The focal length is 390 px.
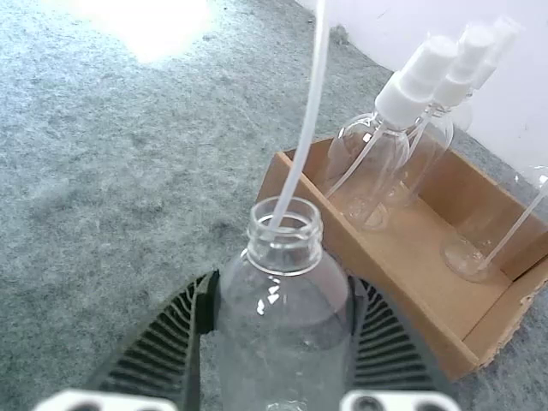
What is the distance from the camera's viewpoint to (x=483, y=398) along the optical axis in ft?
0.755

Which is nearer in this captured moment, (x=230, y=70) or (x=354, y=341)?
(x=354, y=341)

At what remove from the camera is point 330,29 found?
563 millimetres

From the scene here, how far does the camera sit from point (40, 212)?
225mm

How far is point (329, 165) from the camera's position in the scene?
8.93 inches

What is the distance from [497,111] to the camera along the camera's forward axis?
17.47 inches

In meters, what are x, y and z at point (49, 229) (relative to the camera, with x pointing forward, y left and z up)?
(0.219, 0.132, -0.013)

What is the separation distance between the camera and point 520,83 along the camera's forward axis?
16.47 inches

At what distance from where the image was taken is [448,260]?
299 mm

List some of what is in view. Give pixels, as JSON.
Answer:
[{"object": "round clear plastic bottle", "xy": [282, 309]}]

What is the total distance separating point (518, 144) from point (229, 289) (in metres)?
0.437

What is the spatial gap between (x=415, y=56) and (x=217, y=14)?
0.384 meters

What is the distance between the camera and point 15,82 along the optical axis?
0.294m

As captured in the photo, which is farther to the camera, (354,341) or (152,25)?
(152,25)

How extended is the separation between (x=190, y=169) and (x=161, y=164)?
2.1 centimetres

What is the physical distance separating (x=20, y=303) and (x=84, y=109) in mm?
164

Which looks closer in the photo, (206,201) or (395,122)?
(395,122)

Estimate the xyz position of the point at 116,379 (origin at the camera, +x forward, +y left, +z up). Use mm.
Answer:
(82, 35, -37)
